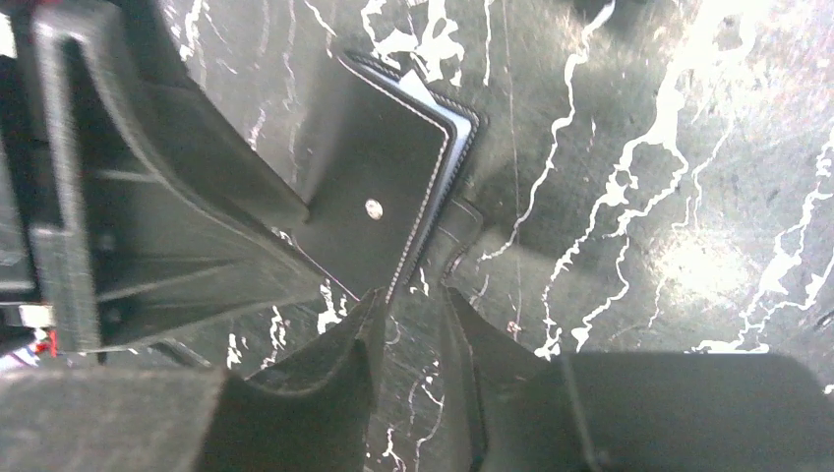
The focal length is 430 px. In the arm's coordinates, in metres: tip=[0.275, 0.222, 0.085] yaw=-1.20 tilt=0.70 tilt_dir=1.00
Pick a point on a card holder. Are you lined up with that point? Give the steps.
Card holder: pixel (387, 133)
Where the gripper would land if lowered vertically: (474, 238)
Offset right in the image ≈ -0.030 m
Offset up in the image ≈ 0.052 m
Image right, in the arm's axes = (cos(yaw), sin(yaw)) = (cos(-1.20), sin(-1.20)) = (0.362, -0.932)
Image up, in the arm's axes = (-sin(yaw), cos(yaw)) = (0.932, 0.362)
Move = offset right × image right + offset up × image up = -0.030 × (0.362, -0.932) + 0.052 × (0.932, 0.362) = (0.038, 0.047) m
Goal = tip + move = (0.275, 0.222) + (0.038, 0.047) = (0.313, 0.269) m
Distance to move = √(0.038² + 0.047²) = 0.060 m
Lined up (within 0.02 m)? 0.060 ≥ 0.02, so no
